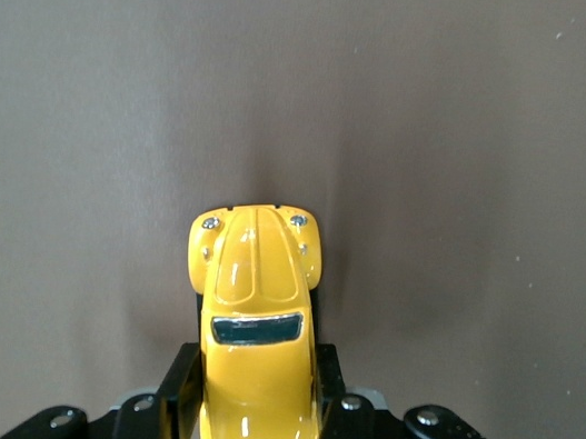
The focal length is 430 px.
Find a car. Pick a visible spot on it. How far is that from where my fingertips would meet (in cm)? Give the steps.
Where the fingertips would meet: at (257, 366), depth ≈ 16.4 cm
Car: at (255, 332), depth ≈ 13.6 cm
Ahead = object depth − fingertip depth = 13.6 − 16.4 = -2.8 cm
Right of the fingertips ≈ 0.1 cm
Down from the fingertips ≈ -2.1 cm
Total distance = √(ahead² + right² + down²) = √((-2.8)² + 0.1² + (-2.1)²) = 3.5 cm
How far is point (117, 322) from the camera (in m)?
0.166
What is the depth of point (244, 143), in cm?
16.4
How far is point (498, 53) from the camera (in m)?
0.169
